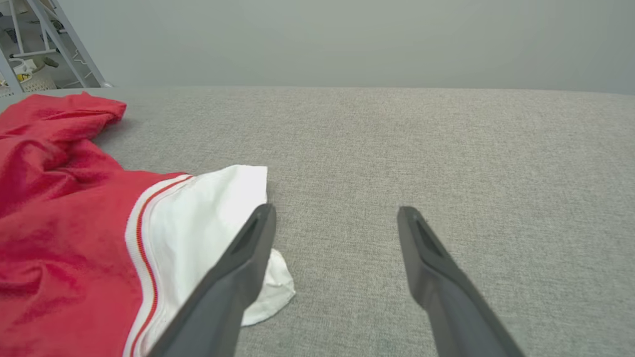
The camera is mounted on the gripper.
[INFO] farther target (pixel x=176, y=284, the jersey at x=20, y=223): The jersey at x=20, y=223
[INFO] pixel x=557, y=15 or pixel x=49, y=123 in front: Pixel x=49, y=123
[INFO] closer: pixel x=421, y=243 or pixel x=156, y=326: Pixel x=421, y=243
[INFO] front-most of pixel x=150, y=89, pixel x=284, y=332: Pixel x=284, y=332
